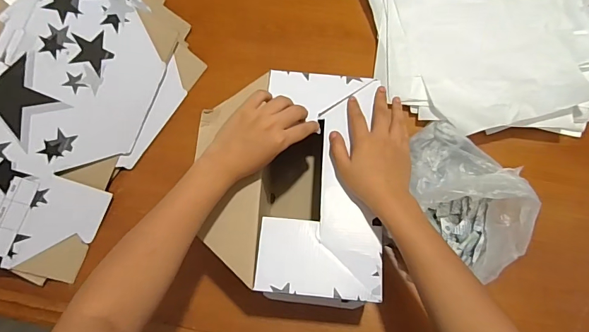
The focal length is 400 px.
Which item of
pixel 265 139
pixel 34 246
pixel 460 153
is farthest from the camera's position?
pixel 34 246

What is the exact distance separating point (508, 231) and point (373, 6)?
0.414 m

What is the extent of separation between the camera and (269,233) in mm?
471

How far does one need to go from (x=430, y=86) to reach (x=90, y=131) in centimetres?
51.4

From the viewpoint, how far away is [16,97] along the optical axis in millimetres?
526

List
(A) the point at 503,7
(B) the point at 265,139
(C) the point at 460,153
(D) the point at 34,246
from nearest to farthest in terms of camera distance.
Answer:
(B) the point at 265,139 < (C) the point at 460,153 < (D) the point at 34,246 < (A) the point at 503,7

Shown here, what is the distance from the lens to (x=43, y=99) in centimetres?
54.3

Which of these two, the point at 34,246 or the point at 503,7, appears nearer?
the point at 34,246

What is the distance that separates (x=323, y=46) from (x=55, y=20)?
402 mm

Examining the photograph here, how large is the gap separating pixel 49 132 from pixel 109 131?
78mm

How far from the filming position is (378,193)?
0.449 metres

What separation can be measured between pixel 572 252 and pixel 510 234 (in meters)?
0.154

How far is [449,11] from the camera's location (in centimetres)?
64.3

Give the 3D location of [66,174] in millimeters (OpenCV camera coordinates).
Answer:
(-326, 13, 568)

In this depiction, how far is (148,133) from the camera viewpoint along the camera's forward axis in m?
0.631

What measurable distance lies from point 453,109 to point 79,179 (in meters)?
0.561

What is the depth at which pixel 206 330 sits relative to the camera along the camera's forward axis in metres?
0.542

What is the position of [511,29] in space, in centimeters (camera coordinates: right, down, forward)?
(34.6, -21.7, 62.9)

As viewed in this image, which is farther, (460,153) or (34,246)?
(34,246)

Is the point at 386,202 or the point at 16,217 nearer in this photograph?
the point at 386,202

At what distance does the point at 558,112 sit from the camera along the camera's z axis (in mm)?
562

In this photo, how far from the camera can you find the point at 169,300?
568 millimetres

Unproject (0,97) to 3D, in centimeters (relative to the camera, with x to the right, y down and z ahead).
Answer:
(-38.3, -8.9, 51.7)
